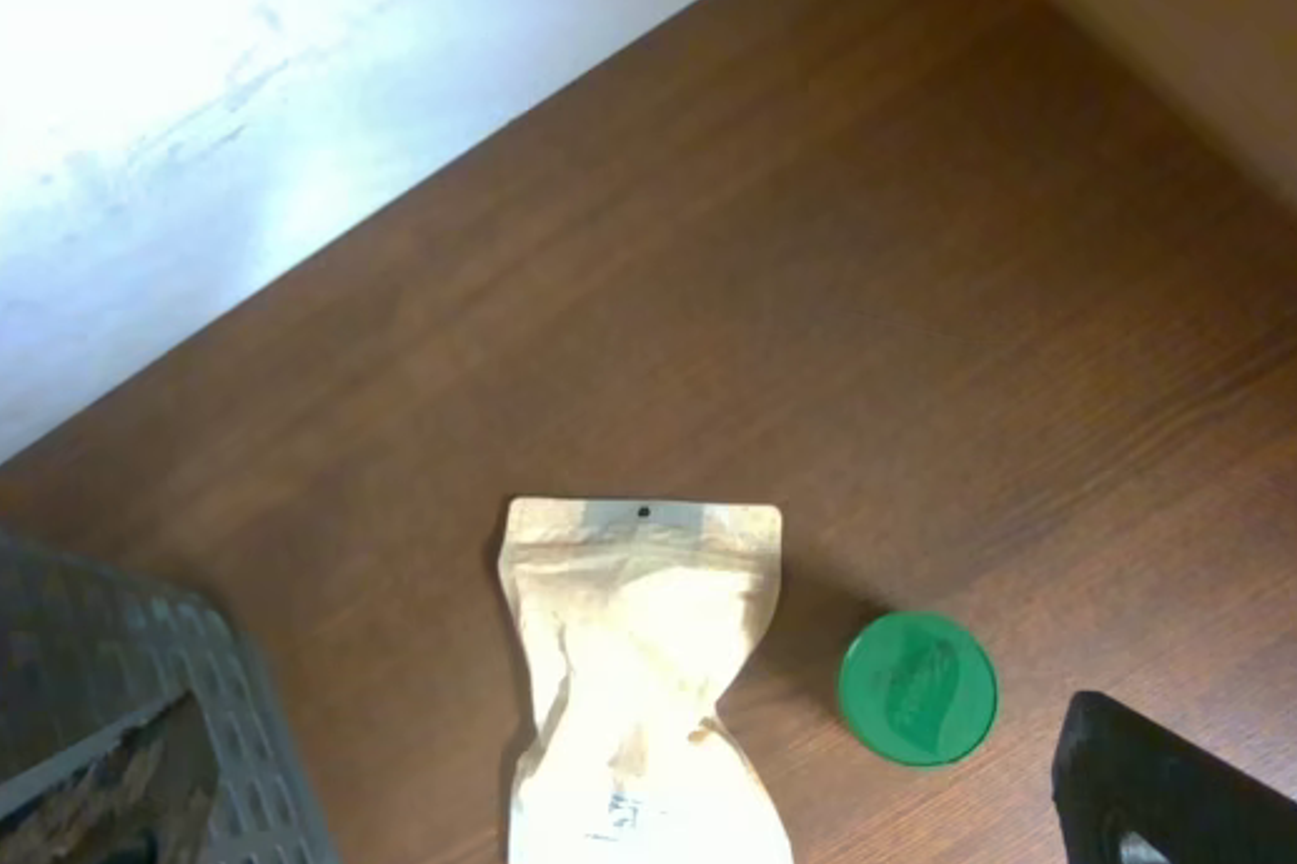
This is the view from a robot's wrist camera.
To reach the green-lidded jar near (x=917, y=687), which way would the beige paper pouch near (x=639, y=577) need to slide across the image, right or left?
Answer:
right
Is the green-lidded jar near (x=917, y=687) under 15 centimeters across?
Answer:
Yes.
